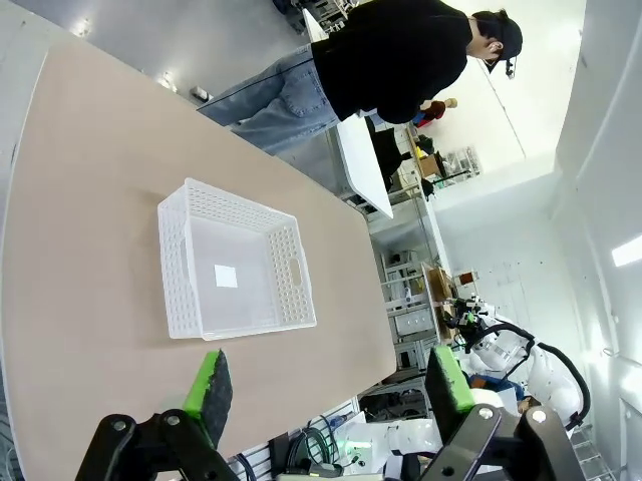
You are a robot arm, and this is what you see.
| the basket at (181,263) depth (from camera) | 17.2 inches. |
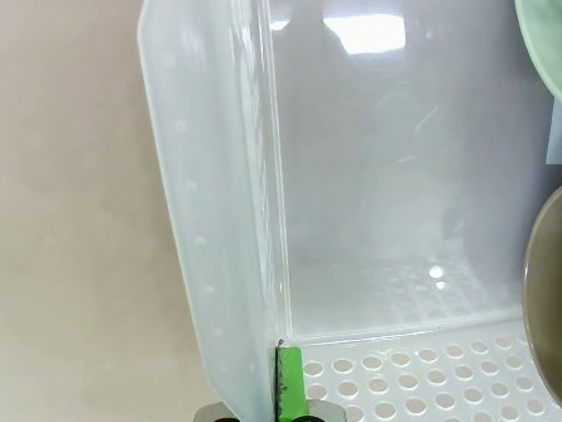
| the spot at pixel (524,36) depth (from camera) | 5.5 inches. |
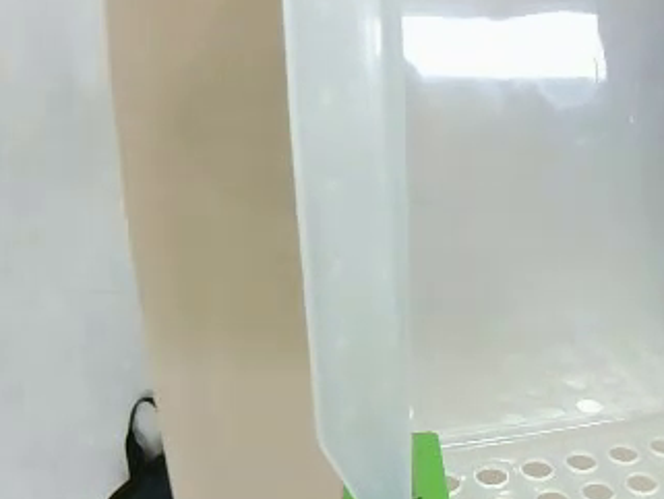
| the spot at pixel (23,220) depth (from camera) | 47.6 inches. |
